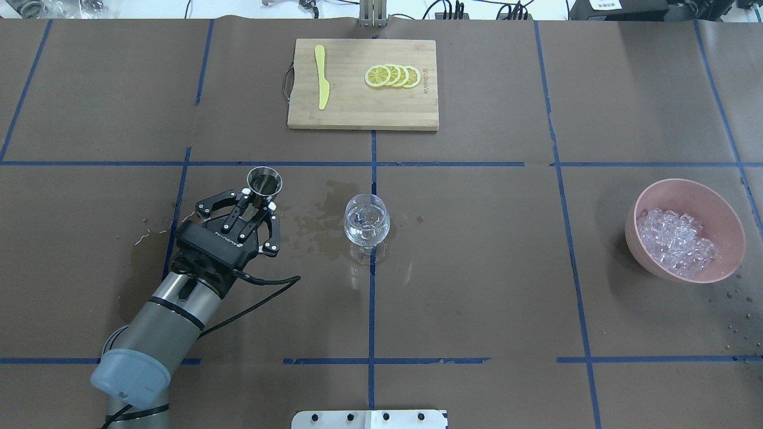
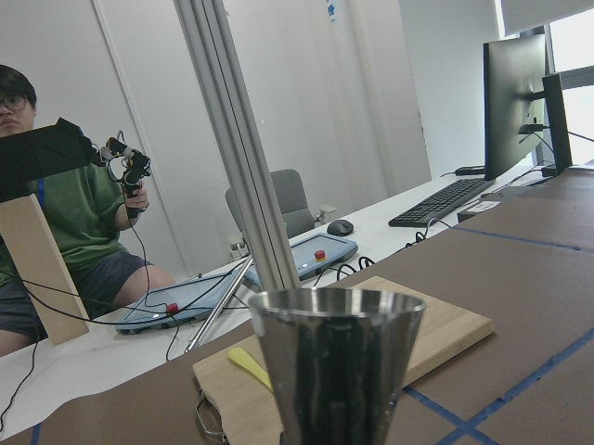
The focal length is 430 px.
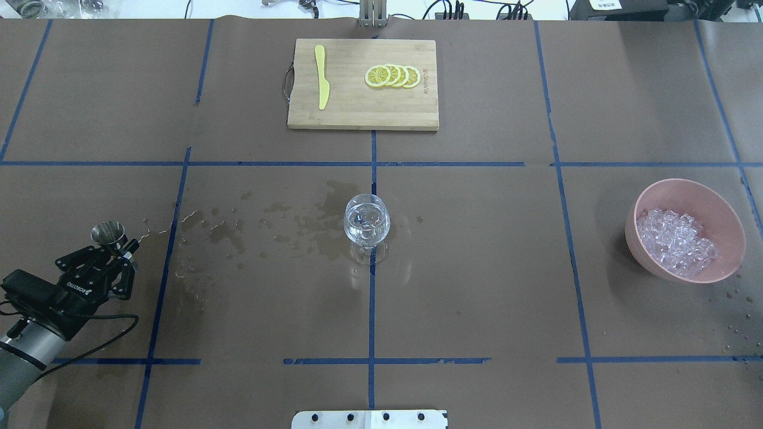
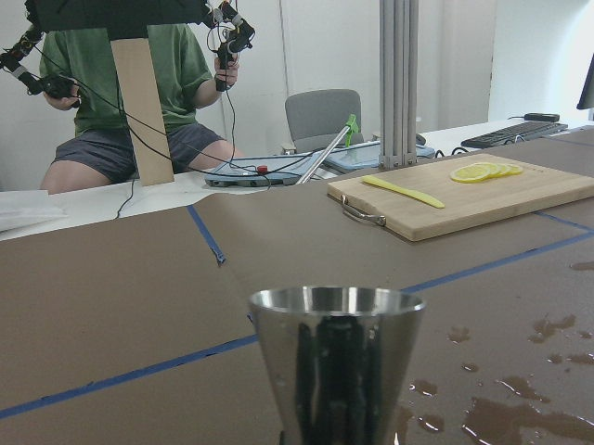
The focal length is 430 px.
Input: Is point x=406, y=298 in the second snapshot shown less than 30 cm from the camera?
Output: yes
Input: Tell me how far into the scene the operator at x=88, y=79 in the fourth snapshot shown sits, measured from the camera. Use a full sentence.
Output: The estimated depth of the operator at x=88, y=79 in the fourth snapshot shown from the camera is 142.3 cm.
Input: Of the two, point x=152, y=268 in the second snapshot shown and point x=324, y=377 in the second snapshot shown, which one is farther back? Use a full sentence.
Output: Of point x=152, y=268 in the second snapshot shown and point x=324, y=377 in the second snapshot shown, the one farther from the camera is point x=152, y=268 in the second snapshot shown.
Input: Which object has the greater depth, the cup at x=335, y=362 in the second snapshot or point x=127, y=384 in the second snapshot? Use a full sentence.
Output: Between the cup at x=335, y=362 in the second snapshot and point x=127, y=384 in the second snapshot, the greater distance from the camera belongs to point x=127, y=384 in the second snapshot.
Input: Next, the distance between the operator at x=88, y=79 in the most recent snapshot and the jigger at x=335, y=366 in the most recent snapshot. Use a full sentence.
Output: Taking depth into account, the operator at x=88, y=79 in the most recent snapshot and the jigger at x=335, y=366 in the most recent snapshot are 153.9 cm apart.
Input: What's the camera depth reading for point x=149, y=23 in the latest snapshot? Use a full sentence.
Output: The distance between the lens and point x=149, y=23 in the latest snapshot is 113.0 cm.
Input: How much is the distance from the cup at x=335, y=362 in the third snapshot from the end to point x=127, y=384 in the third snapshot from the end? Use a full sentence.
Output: The 3D distance between the cup at x=335, y=362 in the third snapshot from the end and point x=127, y=384 in the third snapshot from the end comes to 57.9 cm.
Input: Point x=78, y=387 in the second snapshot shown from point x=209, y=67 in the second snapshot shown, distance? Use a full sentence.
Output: The segment joining point x=78, y=387 in the second snapshot shown and point x=209, y=67 in the second snapshot shown has a length of 70.6 cm.
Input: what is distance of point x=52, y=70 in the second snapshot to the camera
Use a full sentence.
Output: Looking through the camera, point x=52, y=70 in the second snapshot is about 219.9 cm away.
